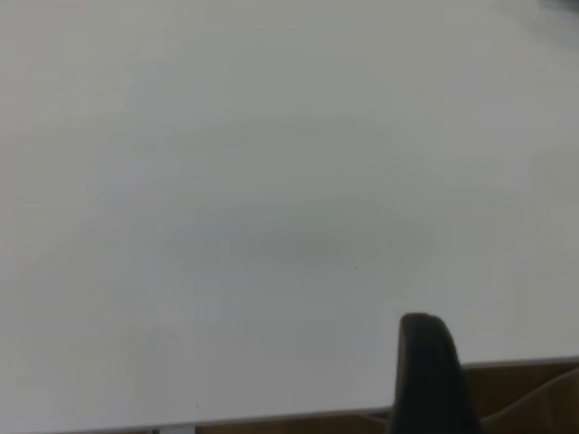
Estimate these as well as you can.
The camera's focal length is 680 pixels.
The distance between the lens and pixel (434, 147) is 20.5 inches.
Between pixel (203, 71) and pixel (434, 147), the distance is 7.7 inches.
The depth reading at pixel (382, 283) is 18.9 inches.
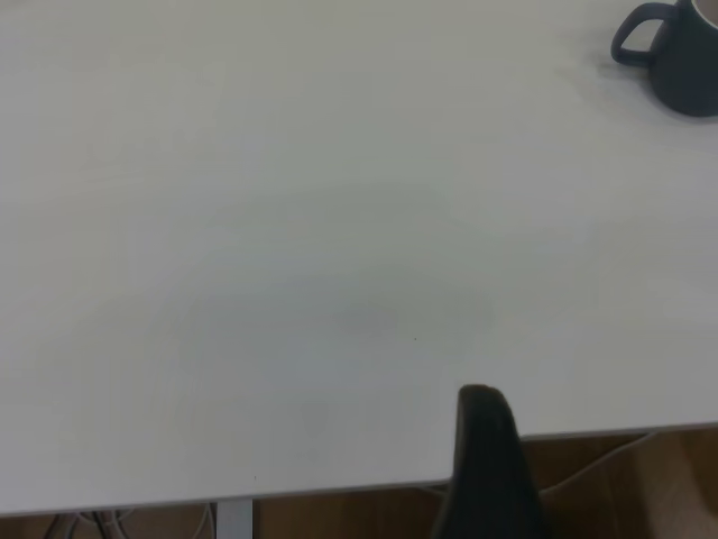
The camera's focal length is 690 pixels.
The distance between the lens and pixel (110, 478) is 17.7 inches.
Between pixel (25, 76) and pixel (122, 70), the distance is 3.2 inches.
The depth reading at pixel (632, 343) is 19.1 inches.
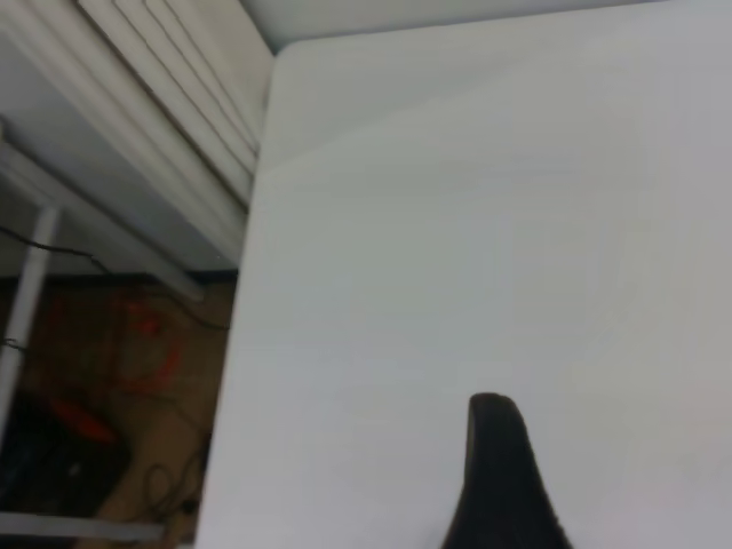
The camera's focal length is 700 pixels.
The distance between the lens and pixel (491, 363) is 24.9 inches.
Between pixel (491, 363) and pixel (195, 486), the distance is 47.9 inches.
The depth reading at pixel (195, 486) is 65.0 inches.
